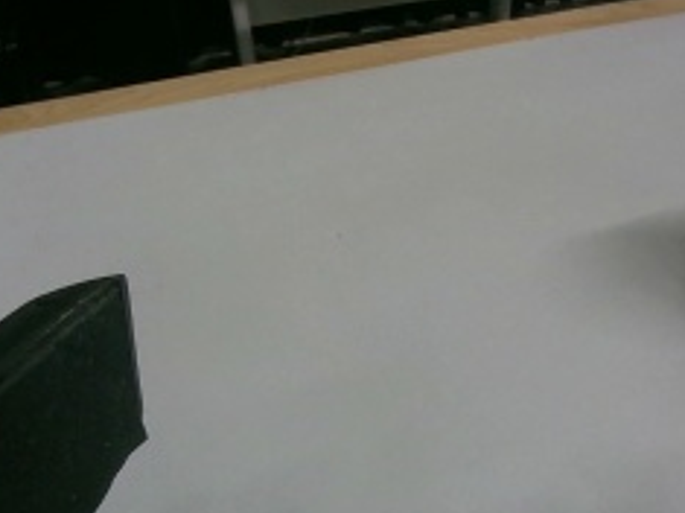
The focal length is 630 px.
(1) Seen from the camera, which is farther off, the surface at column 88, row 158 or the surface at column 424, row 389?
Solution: Seen from the camera, of the surface at column 88, row 158 and the surface at column 424, row 389 the further one is the surface at column 88, row 158.
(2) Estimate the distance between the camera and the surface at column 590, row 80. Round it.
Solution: The surface at column 590, row 80 sits 40 cm from the camera.
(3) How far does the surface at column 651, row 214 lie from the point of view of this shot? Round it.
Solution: The estimated depth of the surface at column 651, row 214 from the camera is 28 cm.
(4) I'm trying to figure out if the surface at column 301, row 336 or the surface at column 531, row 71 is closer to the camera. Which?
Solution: Of the two, the surface at column 301, row 336 and the surface at column 531, row 71, the one nearest the camera is the surface at column 301, row 336.
